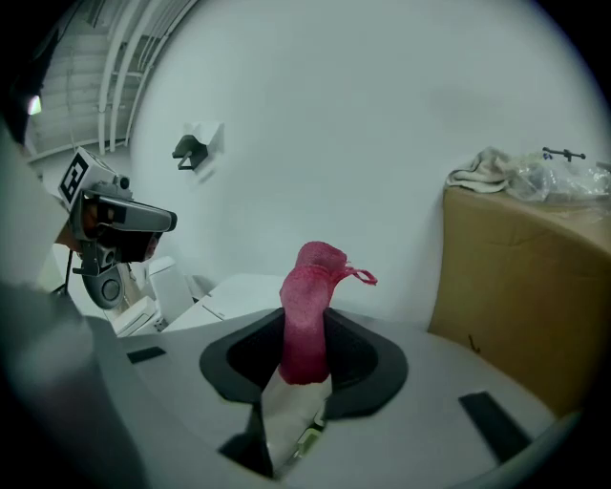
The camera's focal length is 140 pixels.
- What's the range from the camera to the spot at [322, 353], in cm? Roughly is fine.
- 8 cm
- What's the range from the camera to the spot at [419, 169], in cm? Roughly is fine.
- 25 cm
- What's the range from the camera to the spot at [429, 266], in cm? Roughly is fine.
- 31 cm
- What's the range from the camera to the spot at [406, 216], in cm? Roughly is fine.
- 30 cm
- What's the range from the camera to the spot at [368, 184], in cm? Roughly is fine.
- 31 cm
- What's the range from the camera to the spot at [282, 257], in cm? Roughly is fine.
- 50 cm
